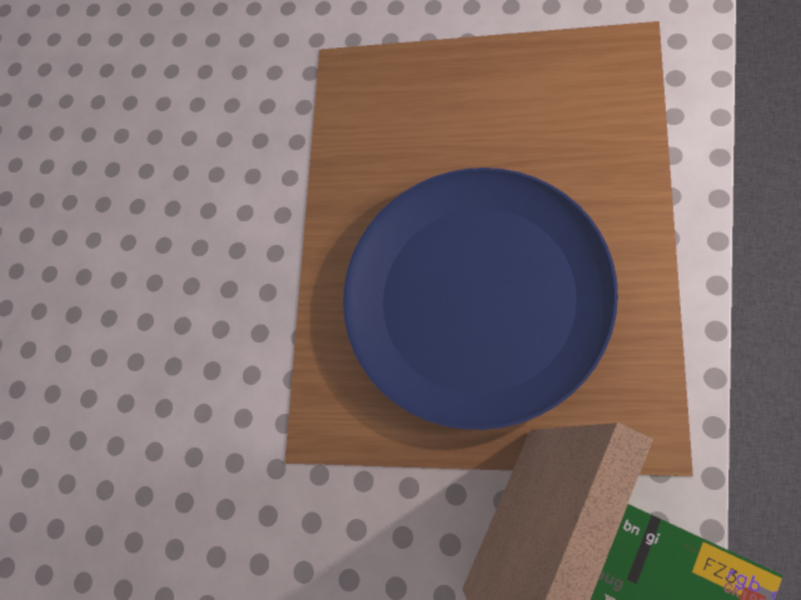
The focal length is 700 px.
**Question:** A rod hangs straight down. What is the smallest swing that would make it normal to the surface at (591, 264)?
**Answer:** 29 degrees

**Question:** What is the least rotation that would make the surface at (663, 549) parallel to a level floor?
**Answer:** 0 degrees

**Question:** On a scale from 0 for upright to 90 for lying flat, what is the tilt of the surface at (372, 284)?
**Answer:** 64 degrees

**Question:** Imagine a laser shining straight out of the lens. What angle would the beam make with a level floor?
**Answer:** 71 degrees

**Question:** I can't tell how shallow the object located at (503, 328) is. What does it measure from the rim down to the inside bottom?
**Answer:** 2.0 cm

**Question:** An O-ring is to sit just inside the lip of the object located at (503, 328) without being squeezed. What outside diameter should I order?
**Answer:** 23.7 cm

